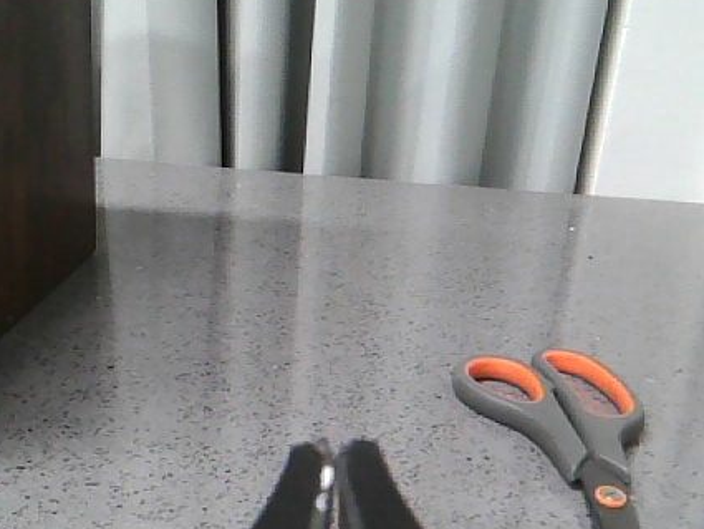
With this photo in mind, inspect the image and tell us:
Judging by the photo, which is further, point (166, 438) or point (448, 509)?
point (166, 438)

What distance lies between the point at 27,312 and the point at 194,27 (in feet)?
1.260

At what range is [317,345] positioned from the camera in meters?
0.404

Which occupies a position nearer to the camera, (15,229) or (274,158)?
(15,229)

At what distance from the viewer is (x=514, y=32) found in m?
0.734

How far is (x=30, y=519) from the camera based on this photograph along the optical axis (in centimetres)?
26.1

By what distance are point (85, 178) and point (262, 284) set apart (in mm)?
118

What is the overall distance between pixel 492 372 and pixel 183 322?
15.8 centimetres

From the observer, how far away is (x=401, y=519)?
9.1cm

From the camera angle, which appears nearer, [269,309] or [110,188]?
[269,309]

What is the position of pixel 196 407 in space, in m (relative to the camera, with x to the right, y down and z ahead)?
(-0.065, 0.060, 0.338)

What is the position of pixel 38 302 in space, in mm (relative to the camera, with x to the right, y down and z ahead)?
(-162, 20, 419)

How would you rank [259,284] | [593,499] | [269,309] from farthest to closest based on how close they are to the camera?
1. [259,284]
2. [269,309]
3. [593,499]

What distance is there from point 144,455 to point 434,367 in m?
0.149

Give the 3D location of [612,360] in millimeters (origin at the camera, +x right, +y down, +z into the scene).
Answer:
(132, 49, 415)

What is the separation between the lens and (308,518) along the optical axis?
0.091 metres

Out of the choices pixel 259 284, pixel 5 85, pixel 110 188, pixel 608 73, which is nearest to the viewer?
pixel 5 85

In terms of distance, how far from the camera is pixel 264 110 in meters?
0.743

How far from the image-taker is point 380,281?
499 mm

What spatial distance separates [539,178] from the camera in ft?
2.524

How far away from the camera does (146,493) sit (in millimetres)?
280

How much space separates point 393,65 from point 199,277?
34.8 centimetres

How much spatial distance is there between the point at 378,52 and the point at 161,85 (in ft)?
0.643
